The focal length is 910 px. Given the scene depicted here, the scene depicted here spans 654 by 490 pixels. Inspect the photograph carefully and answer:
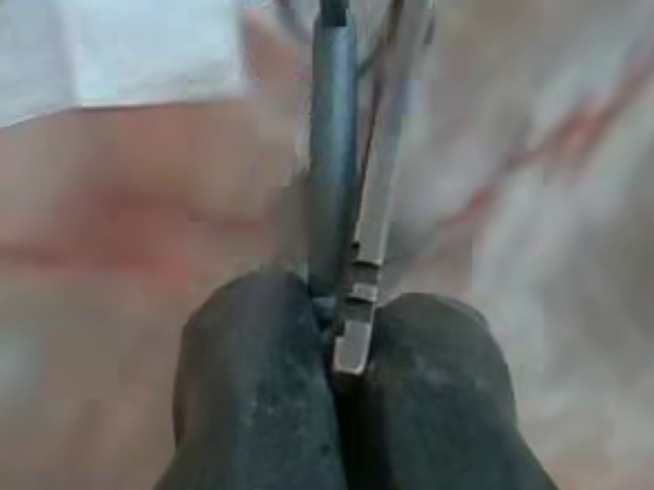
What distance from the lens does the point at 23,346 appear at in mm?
151

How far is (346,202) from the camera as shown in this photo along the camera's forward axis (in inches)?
3.74

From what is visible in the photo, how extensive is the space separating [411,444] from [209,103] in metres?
0.11

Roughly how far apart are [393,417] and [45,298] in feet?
0.32

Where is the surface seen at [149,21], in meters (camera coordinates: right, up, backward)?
(-0.029, 0.037, -0.148)

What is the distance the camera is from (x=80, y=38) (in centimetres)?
14.0

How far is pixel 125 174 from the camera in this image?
6.10 inches

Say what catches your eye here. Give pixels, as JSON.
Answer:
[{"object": "keys", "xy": [362, 92]}]

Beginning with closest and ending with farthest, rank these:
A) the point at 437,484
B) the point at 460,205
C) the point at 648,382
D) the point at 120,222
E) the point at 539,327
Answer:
1. the point at 437,484
2. the point at 120,222
3. the point at 460,205
4. the point at 539,327
5. the point at 648,382

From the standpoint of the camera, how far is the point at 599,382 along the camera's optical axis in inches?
13.75

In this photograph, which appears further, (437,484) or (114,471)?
(114,471)

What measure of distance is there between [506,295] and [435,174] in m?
0.06

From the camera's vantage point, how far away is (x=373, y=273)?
94 mm

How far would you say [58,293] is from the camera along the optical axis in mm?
153

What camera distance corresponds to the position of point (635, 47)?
28.0cm

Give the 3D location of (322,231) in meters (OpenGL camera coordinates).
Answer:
(-0.001, 0.001, -0.095)

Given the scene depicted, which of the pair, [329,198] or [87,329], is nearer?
[329,198]

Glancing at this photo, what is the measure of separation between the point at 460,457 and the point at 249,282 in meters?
0.03
